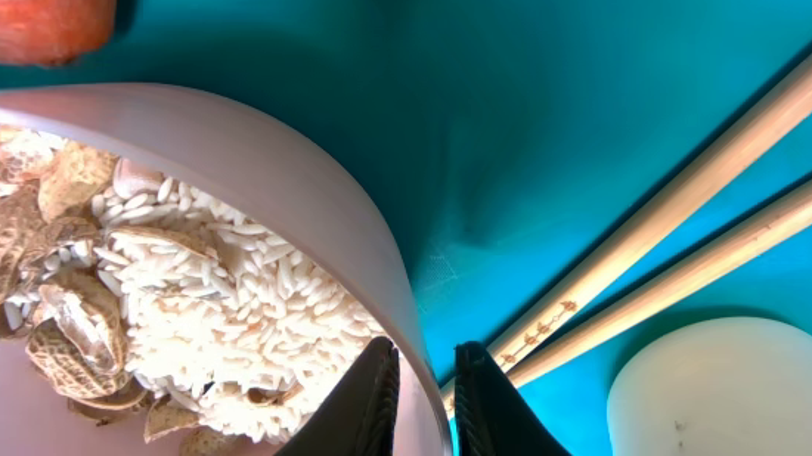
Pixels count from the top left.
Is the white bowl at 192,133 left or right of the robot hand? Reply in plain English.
The white bowl at 192,133? left.
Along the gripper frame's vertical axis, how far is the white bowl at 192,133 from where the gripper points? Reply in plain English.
Around 4.8 centimeters up, I think.
